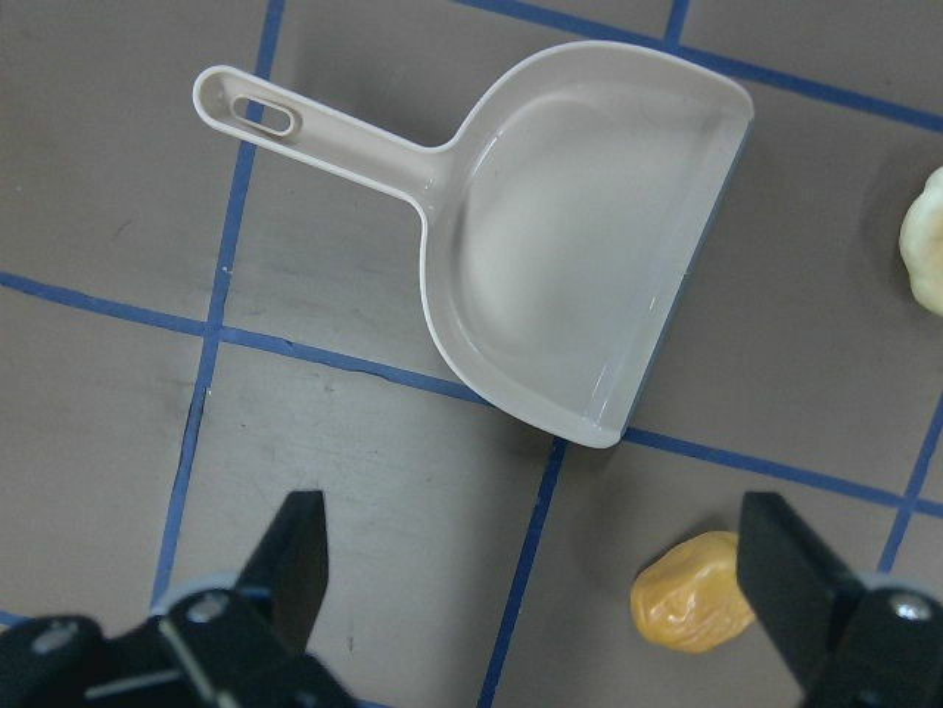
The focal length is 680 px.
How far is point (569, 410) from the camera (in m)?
0.461
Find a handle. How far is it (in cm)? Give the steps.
Location: (240, 103)
Edge pixels: (194, 84), (439, 185)
Size in the image = √((439 − 194)² + (185 − 84)²) = 265 px
Real size ≈ 15.3 cm
Depth = focal length × real size ÷ size in the image = 680 × 15.3 ÷ 265 = 39.3 cm
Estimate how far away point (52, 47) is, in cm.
41.9
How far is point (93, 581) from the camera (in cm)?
44.2
